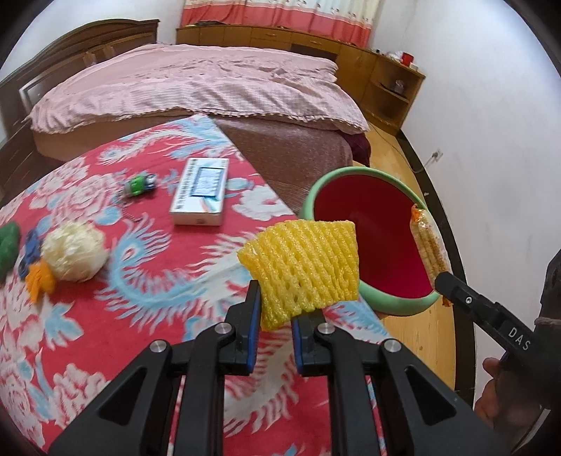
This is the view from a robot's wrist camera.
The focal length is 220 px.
> Tell me the distance from the camera to the pink bed at (x=196, y=80). (in centimetres)
60.2
> The white box closer than 30 cm to the lens?
yep
> Tell me the distance from the camera to the surface at (x=198, y=234). (in centimetres)
19.4
> I'm checking: the surface at (x=261, y=169) further than 40 cm from the camera?
yep
> Find a small green toy. Give the pixel, then the depth in centimetres.
(x=139, y=183), 20.1 cm
